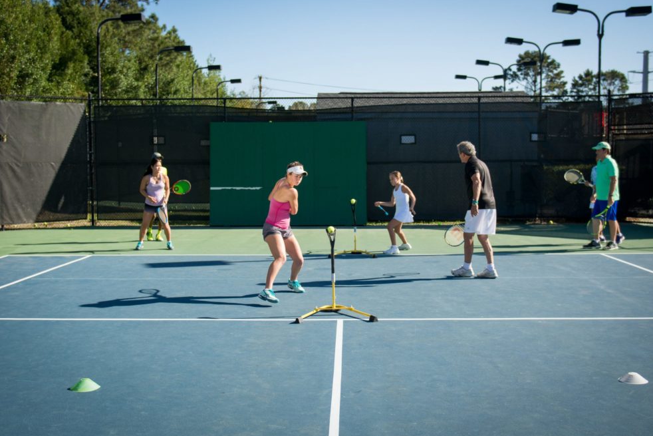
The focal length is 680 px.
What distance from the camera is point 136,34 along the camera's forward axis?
2105 inches

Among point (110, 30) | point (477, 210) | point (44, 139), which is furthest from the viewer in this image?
point (110, 30)

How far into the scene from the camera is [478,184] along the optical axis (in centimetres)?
948

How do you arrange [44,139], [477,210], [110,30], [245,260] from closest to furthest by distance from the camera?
1. [477,210]
2. [245,260]
3. [44,139]
4. [110,30]

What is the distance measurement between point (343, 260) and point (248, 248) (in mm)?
2522

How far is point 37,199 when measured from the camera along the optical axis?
17582mm

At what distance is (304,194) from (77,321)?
1117cm

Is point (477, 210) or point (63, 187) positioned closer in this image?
point (477, 210)

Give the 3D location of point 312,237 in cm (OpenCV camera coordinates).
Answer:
(-32, 45, 1582)

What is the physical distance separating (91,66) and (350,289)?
3307 cm

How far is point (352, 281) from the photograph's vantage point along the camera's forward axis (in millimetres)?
9807

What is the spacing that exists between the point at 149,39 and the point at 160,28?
4.49 meters

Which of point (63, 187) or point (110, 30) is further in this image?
point (110, 30)

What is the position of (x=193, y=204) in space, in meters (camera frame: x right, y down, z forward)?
(-3.63, -0.36, 18.58)

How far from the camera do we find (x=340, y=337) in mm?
6574

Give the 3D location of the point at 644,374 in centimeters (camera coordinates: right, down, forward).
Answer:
(250, 123, 534)

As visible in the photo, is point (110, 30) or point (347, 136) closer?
point (347, 136)

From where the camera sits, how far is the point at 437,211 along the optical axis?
61.4 feet

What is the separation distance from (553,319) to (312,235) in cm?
924

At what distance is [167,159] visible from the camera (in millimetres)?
18578

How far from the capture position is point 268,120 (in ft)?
61.3

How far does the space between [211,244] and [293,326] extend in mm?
7671

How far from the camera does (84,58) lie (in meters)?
35.4
